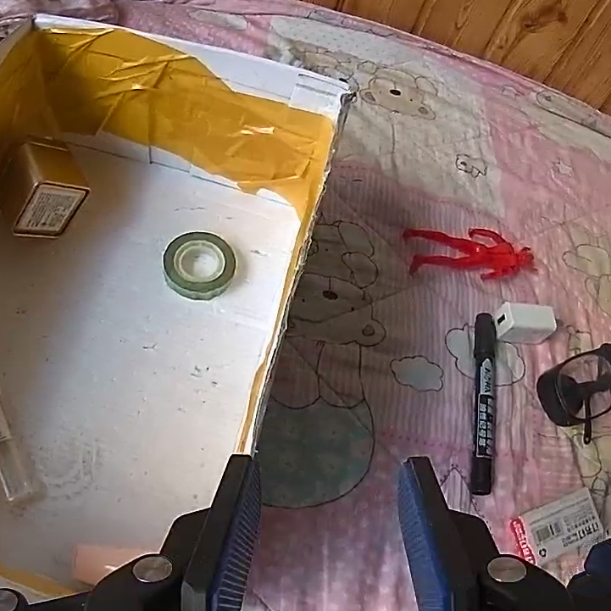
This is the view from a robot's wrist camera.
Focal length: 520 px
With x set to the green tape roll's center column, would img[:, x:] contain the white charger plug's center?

yes

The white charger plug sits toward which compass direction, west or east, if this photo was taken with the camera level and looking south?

west

